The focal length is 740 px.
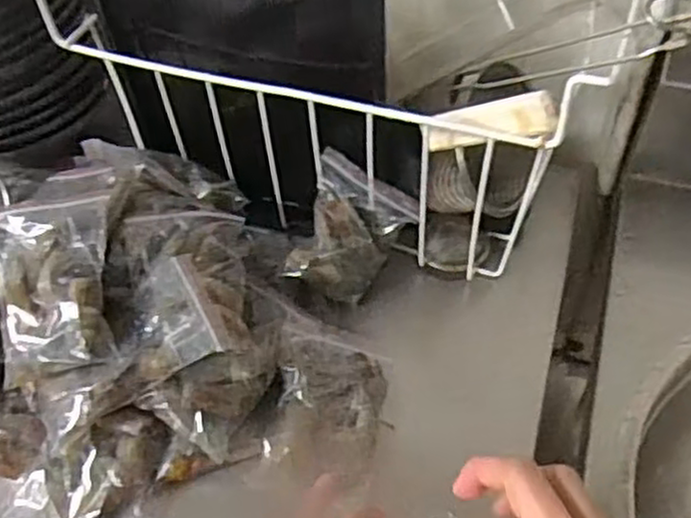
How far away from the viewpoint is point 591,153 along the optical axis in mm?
792

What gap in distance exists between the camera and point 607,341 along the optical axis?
0.628 meters

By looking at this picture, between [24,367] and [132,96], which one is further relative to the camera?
[132,96]

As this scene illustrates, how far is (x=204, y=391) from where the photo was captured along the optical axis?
53.1cm

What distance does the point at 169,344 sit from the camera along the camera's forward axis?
0.531 meters

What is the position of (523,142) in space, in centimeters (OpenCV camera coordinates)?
(12.6, -8.3, 52.7)

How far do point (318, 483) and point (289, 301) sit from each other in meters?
0.158

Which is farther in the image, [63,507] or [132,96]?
[132,96]

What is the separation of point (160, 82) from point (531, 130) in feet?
1.016

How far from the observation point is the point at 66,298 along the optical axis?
1.750 feet

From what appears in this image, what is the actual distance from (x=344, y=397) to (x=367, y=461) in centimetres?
5.2

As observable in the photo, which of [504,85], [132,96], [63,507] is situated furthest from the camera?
[132,96]

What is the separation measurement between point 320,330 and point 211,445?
5.36 inches

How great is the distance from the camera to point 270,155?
64.5 cm

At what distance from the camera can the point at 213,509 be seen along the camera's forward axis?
526 millimetres

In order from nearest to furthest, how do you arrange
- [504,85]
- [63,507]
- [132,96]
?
[63,507] → [504,85] → [132,96]

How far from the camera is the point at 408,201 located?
2.057ft

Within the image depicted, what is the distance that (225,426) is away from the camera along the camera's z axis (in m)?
0.534

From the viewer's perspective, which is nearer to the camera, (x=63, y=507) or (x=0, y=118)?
(x=63, y=507)

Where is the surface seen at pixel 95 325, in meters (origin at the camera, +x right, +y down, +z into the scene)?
(-0.180, 0.048, 0.532)

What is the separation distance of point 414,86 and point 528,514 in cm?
40.4

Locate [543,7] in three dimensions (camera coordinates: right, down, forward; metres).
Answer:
(0.153, -0.194, 0.573)

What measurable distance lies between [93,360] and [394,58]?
341 mm
